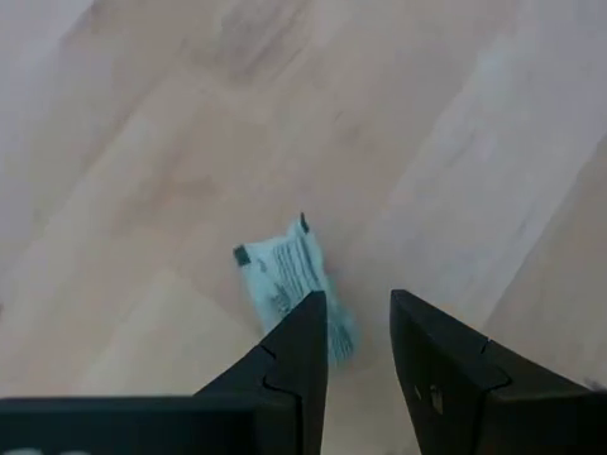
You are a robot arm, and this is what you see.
Q1. Give me the fingertip distance to the packet at (294,285).
A1. 0.8 in

